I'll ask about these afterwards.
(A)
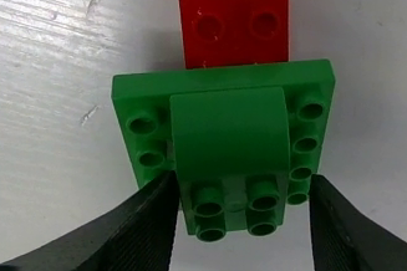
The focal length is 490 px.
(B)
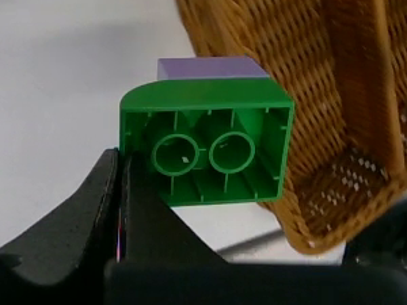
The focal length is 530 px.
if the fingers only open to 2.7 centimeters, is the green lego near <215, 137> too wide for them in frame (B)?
Yes.

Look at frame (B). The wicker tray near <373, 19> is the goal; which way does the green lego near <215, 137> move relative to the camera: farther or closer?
Farther.

